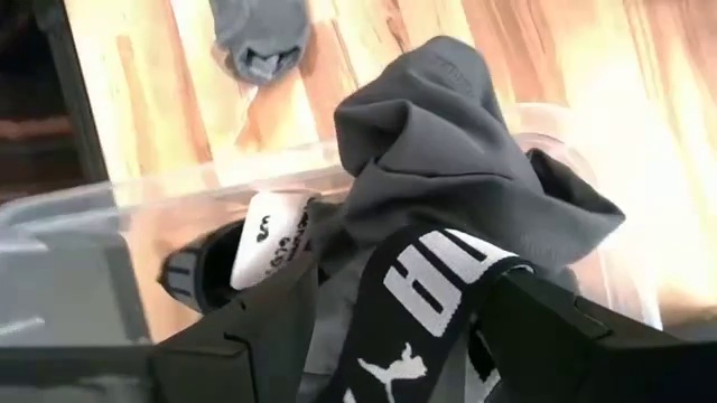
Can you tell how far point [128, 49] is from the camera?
0.303 m.
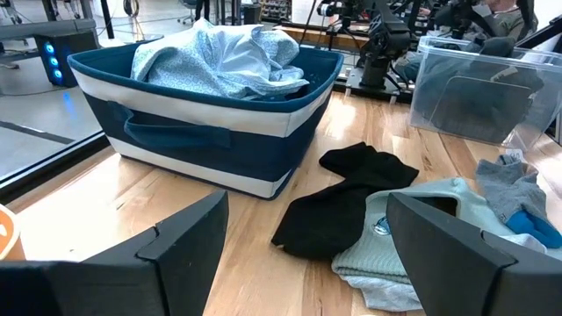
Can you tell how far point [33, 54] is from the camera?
2.928 m.
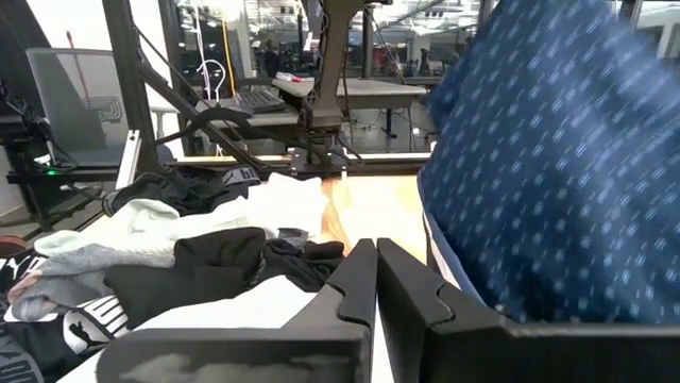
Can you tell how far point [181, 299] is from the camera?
0.309 m.
